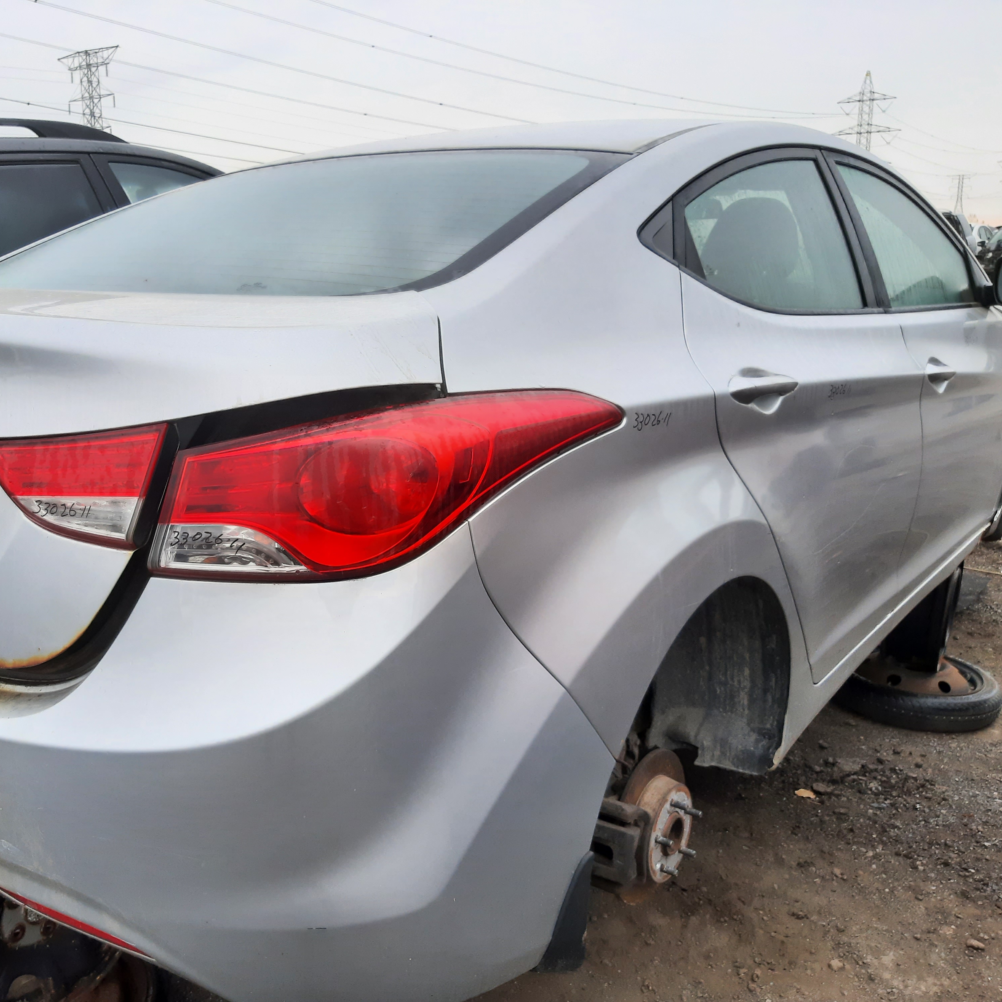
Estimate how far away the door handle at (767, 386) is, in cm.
152.9
